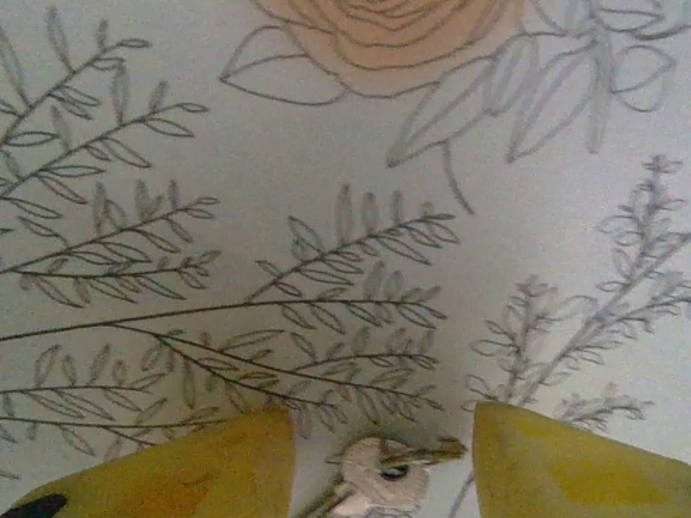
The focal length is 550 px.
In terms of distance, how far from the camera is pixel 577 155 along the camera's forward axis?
0.256 feet

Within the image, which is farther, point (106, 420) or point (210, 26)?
point (106, 420)

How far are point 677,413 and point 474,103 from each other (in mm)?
71

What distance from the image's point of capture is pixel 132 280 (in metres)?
0.08

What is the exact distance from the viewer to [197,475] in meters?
0.07

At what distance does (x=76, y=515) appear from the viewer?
6.4 centimetres

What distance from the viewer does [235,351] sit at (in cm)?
8.8

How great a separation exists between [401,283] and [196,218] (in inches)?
1.25

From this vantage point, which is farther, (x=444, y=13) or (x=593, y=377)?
(x=593, y=377)

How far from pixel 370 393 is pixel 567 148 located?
50 millimetres

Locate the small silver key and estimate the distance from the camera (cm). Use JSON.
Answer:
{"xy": [375, 483], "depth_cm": 10.0}

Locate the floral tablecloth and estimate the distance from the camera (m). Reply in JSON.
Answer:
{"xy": [339, 247], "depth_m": 0.082}

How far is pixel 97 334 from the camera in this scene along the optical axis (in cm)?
8.5

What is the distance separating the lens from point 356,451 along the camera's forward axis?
9.6 cm

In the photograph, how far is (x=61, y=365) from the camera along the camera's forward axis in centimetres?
8.6

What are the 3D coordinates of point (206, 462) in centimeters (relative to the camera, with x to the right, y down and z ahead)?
(-1.8, 2.7, 7.5)

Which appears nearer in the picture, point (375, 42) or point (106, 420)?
point (375, 42)

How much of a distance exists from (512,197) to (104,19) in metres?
0.06

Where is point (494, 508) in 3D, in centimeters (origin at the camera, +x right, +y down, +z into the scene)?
(2.2, 3.7, 8.3)
